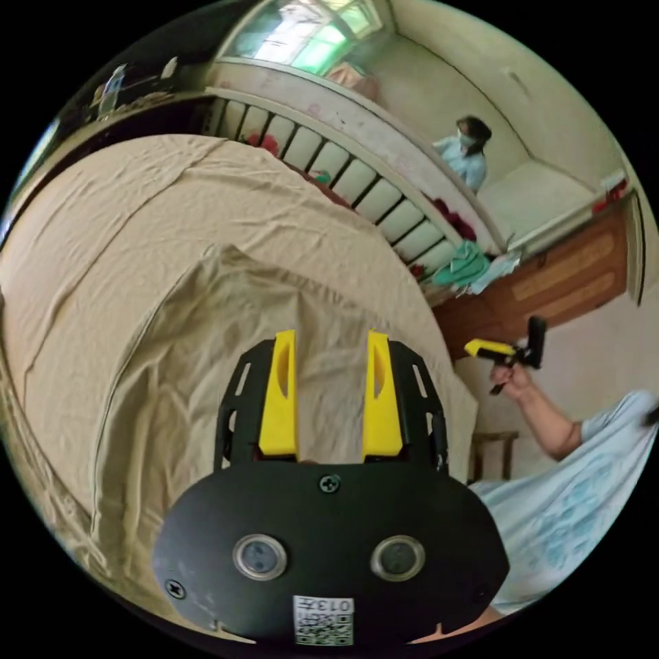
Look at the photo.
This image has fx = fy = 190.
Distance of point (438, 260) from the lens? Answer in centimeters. 80.5 cm.
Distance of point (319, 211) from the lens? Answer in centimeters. 37.8 cm.
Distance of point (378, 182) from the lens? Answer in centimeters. 64.6 cm.
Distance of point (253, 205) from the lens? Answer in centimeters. 29.9 cm.
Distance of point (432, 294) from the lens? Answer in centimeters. 98.5 cm.
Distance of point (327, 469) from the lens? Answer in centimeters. 5.0 cm.
